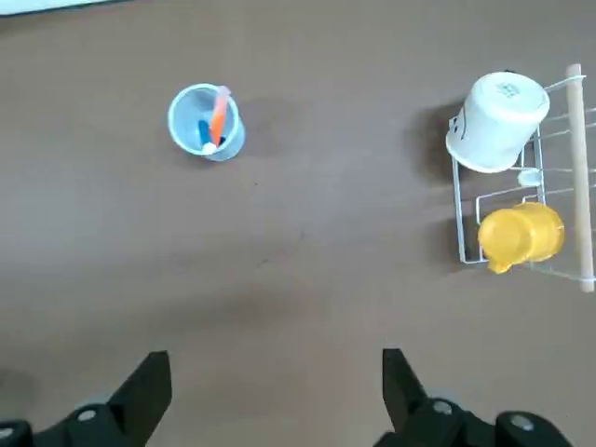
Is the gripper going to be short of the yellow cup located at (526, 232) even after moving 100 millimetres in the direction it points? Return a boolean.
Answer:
True
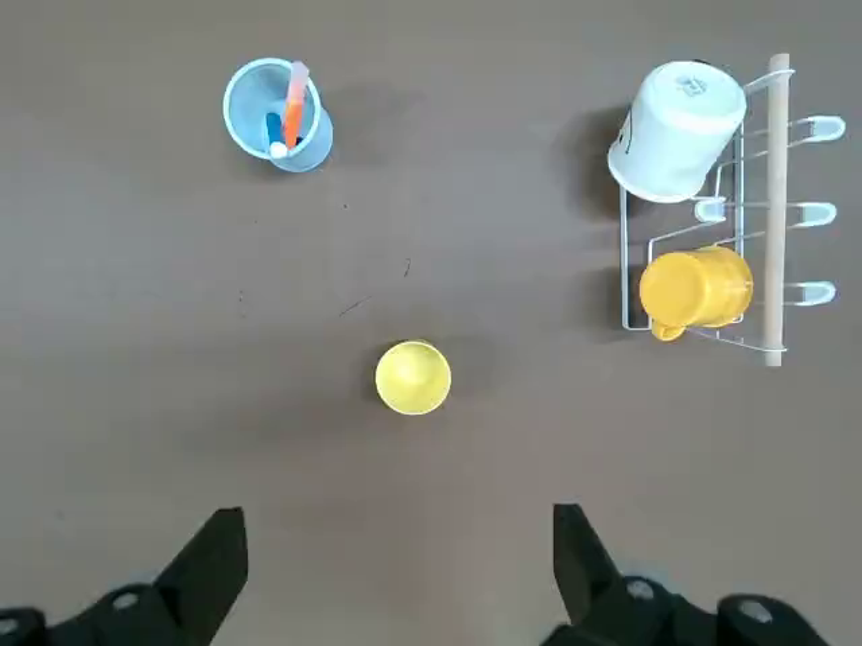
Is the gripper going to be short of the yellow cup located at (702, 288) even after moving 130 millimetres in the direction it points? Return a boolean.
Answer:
True
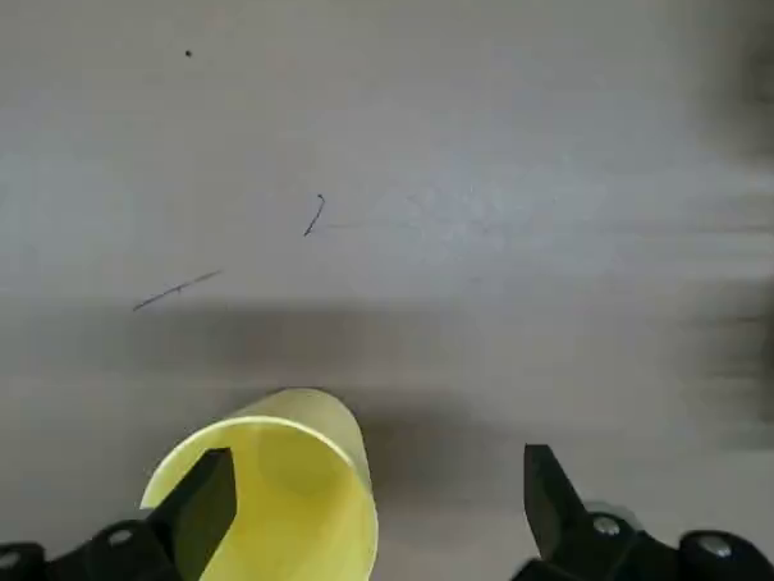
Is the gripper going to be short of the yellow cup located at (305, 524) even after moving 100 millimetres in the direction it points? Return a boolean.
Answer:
False
